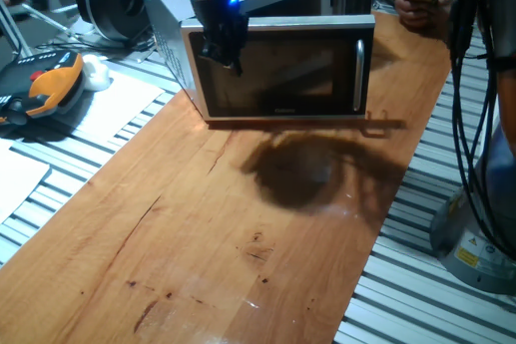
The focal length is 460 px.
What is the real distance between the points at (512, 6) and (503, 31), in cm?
2.8
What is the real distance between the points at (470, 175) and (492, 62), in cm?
24.0
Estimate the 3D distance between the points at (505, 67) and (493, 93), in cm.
3.8
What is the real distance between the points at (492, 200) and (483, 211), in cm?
2.4
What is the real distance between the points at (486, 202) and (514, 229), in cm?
5.4
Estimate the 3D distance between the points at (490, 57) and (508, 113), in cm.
6.7
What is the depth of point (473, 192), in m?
0.701
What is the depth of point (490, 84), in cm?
53.3
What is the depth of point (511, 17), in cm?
47.6
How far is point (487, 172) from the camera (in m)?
0.686
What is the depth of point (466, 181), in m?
0.719
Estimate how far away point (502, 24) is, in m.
0.488
